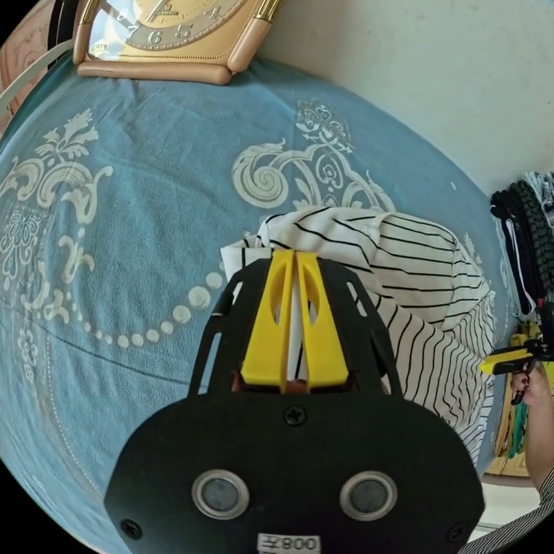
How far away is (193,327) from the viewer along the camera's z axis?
175 millimetres

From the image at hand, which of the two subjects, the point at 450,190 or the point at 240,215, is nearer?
the point at 240,215

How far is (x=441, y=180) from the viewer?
1.176 ft

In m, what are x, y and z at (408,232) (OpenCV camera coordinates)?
(0.204, -0.068, 0.274)

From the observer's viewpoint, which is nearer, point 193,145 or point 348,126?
point 193,145

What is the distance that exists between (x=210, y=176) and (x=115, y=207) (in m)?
0.111

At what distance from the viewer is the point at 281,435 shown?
46mm

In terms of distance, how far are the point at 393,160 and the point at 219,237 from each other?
0.348 metres

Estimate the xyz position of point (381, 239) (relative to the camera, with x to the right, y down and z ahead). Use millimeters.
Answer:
(145, -51, 257)

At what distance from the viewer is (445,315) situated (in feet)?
0.882

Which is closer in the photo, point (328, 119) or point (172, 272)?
point (172, 272)

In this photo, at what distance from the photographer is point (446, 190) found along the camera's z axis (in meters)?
0.357

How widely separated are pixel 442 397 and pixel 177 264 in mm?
405

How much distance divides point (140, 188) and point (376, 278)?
11.14 inches

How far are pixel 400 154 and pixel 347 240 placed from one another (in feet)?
0.929

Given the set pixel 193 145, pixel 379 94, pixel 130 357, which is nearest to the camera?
pixel 130 357

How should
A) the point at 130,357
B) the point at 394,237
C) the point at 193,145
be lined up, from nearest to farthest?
1. the point at 130,357
2. the point at 193,145
3. the point at 394,237

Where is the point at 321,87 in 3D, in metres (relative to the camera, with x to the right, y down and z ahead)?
(0.086, -0.394, 0.307)

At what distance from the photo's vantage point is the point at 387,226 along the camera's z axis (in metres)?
0.266

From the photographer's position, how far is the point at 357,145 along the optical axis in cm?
28.8

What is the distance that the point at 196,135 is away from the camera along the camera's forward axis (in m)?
0.213

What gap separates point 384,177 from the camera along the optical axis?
289 millimetres

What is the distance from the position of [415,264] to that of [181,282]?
309 mm
